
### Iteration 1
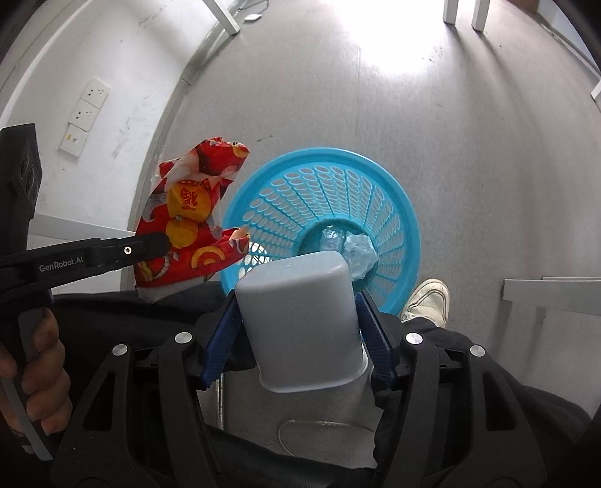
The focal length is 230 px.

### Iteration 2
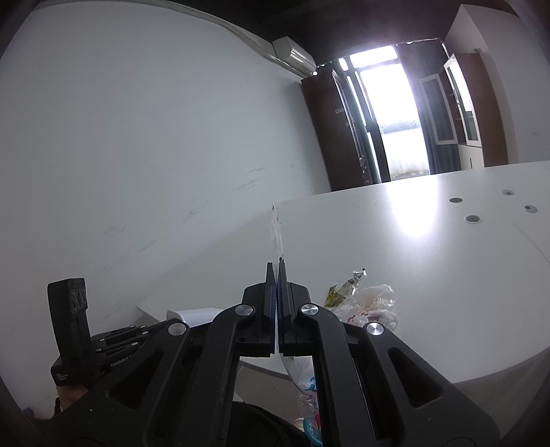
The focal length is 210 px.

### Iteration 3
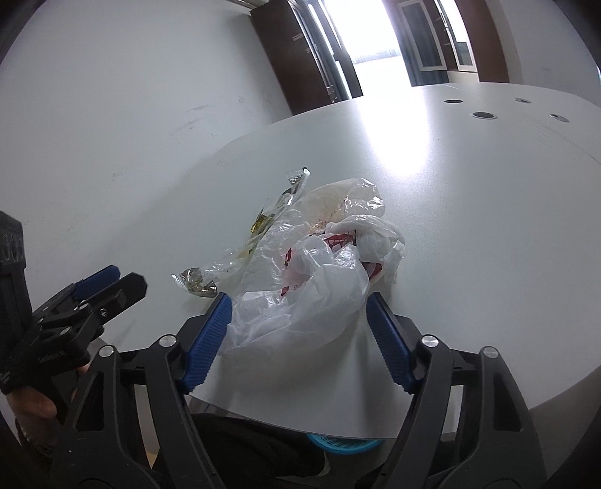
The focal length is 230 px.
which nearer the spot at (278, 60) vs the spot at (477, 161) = spot at (477, 161)
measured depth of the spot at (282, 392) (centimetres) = 11
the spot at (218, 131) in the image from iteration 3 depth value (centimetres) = 117
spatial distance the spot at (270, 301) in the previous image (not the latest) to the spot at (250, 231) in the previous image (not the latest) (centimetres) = 96
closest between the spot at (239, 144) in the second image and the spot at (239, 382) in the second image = spot at (239, 382) in the second image
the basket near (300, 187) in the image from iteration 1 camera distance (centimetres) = 38
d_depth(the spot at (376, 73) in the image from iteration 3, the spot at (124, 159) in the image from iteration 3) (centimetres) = 185
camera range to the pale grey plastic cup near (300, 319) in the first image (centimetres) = 10
